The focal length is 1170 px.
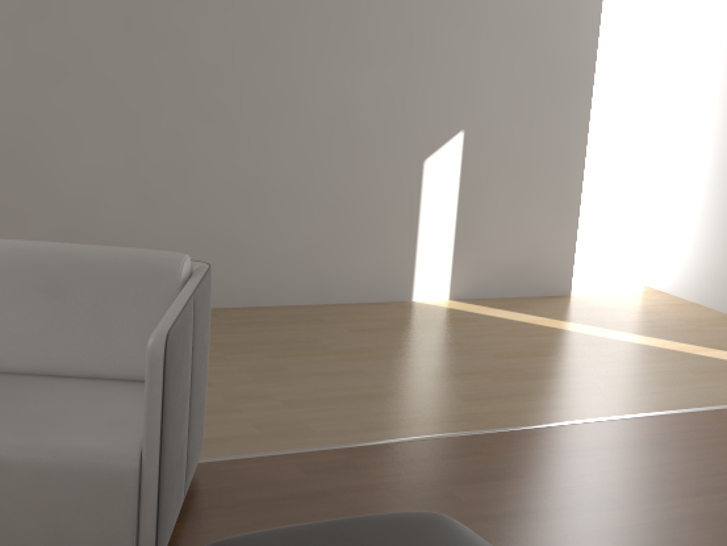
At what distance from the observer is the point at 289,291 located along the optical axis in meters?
6.00

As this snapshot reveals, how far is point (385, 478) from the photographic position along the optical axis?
376cm

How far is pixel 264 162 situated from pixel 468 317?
1.31 m

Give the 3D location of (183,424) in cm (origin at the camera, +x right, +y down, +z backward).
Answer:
(-47, 40, -313)

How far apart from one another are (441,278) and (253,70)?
156cm

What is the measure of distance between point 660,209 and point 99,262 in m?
4.51

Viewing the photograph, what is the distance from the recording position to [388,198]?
6127 millimetres

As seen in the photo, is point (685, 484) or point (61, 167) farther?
point (61, 167)

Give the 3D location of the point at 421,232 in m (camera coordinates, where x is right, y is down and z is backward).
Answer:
(0.31, -0.22, -6.25)

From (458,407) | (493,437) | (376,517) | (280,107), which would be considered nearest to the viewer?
(376,517)

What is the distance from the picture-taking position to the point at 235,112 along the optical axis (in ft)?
18.6

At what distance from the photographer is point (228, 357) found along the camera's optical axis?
5.01m

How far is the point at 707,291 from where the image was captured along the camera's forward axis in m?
6.72

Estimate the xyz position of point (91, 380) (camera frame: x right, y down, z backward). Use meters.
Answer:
(-0.76, 0.30, -3.35)

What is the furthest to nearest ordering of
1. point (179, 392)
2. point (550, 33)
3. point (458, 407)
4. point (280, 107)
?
1. point (550, 33)
2. point (280, 107)
3. point (458, 407)
4. point (179, 392)

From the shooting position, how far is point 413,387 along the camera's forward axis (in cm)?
475

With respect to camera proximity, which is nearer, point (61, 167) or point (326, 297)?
point (61, 167)

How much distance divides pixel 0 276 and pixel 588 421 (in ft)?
7.39

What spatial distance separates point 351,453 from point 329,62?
2495 millimetres

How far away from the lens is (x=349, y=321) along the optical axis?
5.77 meters

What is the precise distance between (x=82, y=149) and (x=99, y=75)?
1.12 feet

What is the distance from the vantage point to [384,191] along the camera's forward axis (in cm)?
611

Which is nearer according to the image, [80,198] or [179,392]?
[179,392]
